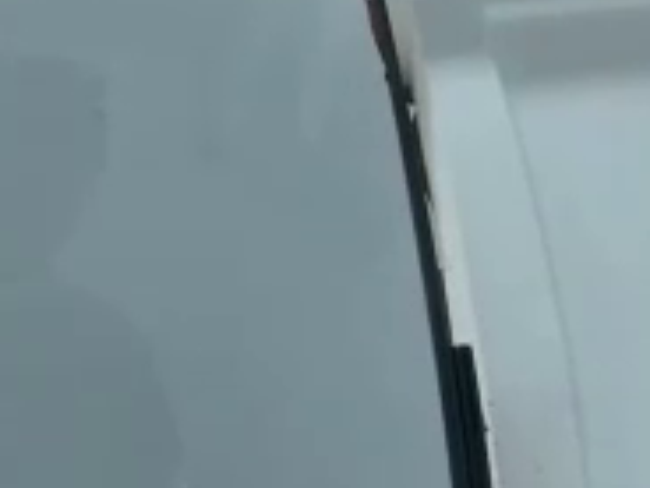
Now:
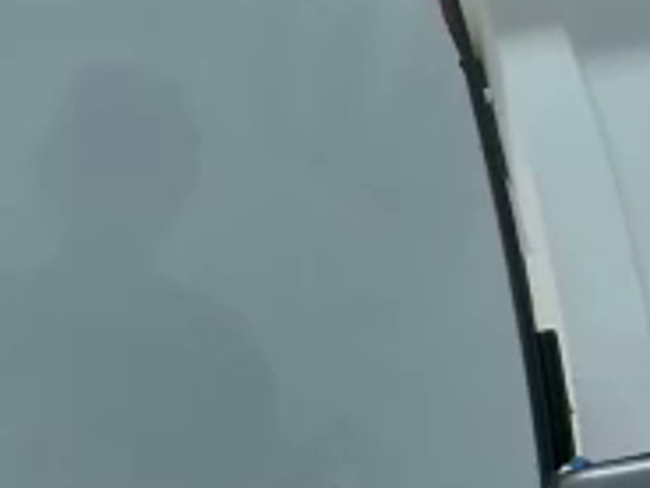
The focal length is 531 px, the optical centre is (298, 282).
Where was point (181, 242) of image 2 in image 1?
[74, 232]
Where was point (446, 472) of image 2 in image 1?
out of view
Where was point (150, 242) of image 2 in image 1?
[39, 229]
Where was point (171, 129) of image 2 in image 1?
[74, 113]
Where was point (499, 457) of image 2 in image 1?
[411, 478]
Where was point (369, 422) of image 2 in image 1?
[271, 436]
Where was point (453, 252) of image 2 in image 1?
[369, 265]
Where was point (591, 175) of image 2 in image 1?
[513, 201]
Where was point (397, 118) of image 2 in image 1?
[317, 126]
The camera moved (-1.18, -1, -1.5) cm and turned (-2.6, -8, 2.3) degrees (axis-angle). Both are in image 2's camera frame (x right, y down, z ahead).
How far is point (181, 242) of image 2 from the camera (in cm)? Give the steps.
Same point in image 1: (74, 232)
Lens distortion: too large to triangulate
Depth by eye ≈ 24.8 cm
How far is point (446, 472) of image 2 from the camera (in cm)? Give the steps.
Same point in image 1: out of view, so can't triangulate
Depth by eye ≈ 30.9 cm
